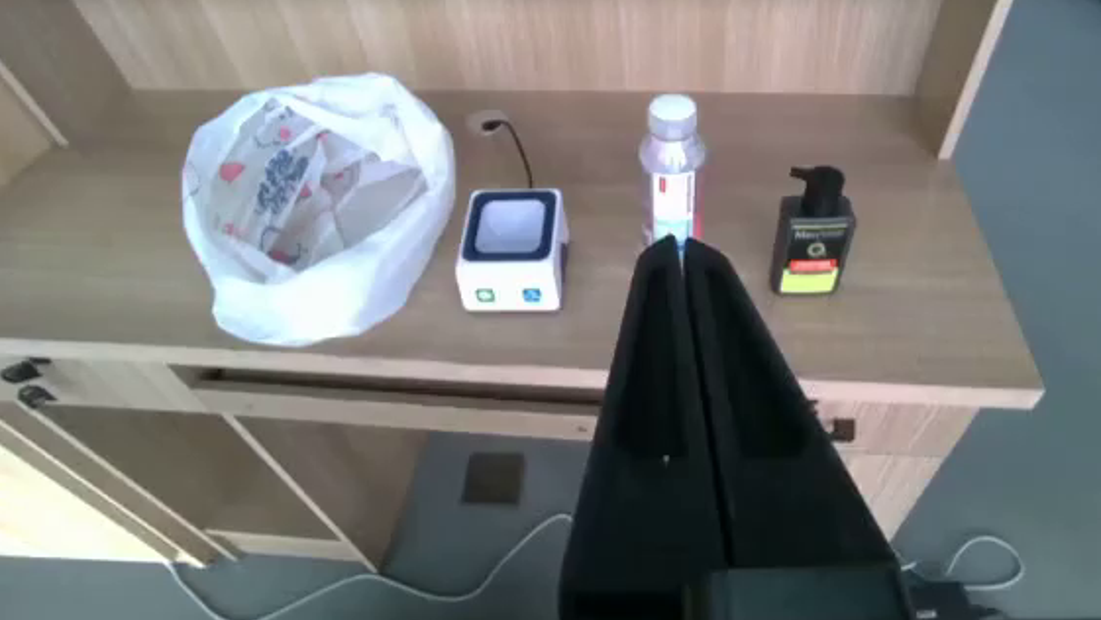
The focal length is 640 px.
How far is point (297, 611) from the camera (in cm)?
108.5
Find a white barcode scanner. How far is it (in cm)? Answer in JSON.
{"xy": [513, 250], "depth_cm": 61.3}
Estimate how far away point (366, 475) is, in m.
1.082
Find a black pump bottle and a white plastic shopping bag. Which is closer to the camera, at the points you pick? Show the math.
Black pump bottle: at (813, 236), depth ≈ 57.8 cm
White plastic shopping bag: at (313, 197), depth ≈ 72.9 cm
Compare the depths: 57.8 < 72.9
Answer: black pump bottle
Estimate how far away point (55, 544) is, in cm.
113.4
